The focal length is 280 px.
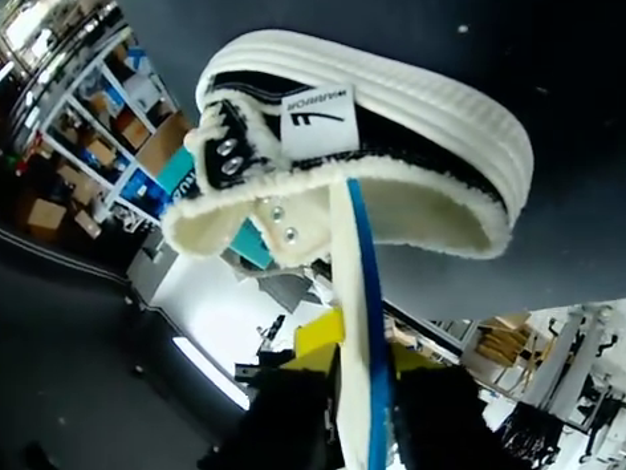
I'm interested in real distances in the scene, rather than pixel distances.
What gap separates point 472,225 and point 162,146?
305.0 centimetres

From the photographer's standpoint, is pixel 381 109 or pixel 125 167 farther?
pixel 125 167

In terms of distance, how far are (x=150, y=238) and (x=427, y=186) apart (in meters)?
4.97

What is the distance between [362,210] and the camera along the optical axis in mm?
111

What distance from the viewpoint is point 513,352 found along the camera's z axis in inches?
85.39

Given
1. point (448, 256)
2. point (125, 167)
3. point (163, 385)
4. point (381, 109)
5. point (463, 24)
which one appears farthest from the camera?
point (163, 385)

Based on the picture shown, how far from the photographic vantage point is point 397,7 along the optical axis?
3.32 inches

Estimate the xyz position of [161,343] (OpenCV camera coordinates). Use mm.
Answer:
(-2407, 1620, 3612)

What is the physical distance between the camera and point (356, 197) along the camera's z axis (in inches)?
4.45

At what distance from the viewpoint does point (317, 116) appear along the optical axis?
117mm

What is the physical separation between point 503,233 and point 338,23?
12.9cm

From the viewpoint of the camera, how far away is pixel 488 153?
9.0 centimetres

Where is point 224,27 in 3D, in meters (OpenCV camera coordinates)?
(-0.079, -0.163, 0.169)

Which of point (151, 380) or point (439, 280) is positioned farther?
point (151, 380)

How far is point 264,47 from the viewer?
0.14 metres

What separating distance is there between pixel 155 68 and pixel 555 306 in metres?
0.66

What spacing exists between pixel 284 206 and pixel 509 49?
0.17 m

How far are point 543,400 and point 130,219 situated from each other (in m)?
4.80

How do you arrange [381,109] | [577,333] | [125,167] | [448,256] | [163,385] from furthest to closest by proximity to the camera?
[163,385]
[125,167]
[577,333]
[448,256]
[381,109]

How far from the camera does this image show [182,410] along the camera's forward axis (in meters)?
3.06

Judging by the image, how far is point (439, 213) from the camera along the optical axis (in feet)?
0.40

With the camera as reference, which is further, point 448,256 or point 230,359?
point 230,359

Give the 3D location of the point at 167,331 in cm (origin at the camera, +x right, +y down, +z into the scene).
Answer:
(-230.3, 144.8, 371.9)
